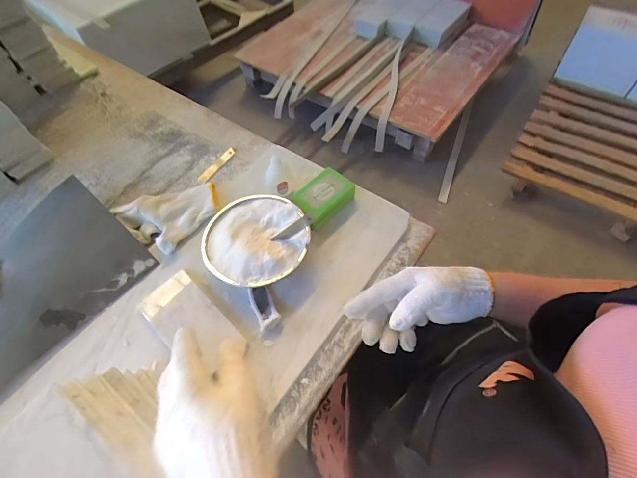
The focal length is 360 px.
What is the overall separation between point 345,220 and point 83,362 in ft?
1.323

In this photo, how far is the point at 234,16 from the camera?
1.859 meters

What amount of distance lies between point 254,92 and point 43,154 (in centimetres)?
154.1

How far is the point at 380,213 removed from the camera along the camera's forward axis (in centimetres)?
56.7

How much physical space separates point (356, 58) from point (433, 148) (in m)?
1.064

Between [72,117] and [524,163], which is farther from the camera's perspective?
[524,163]

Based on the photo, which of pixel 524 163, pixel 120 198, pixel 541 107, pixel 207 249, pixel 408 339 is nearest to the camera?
pixel 408 339

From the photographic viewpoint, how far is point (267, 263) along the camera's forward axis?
1.531ft

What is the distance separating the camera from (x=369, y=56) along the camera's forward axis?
245.6 centimetres

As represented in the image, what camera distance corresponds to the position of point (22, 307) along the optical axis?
471mm

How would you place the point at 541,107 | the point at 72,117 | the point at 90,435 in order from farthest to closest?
the point at 541,107, the point at 72,117, the point at 90,435

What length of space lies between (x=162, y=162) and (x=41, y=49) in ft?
1.087

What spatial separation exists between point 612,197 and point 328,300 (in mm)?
1555

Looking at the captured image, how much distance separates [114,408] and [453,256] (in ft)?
5.007

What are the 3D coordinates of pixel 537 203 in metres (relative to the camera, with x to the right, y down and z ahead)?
(1.068, -0.173, 1.745)

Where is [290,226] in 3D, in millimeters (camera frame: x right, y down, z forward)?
(-39, -16, 490)

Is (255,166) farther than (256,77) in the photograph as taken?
No

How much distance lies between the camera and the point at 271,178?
540 millimetres

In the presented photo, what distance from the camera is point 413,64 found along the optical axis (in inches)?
82.07

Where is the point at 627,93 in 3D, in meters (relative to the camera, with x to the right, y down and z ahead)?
(1.528, -0.717, 1.772)

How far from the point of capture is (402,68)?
204.6 centimetres

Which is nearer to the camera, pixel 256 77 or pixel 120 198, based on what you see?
pixel 120 198

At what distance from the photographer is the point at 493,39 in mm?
2327
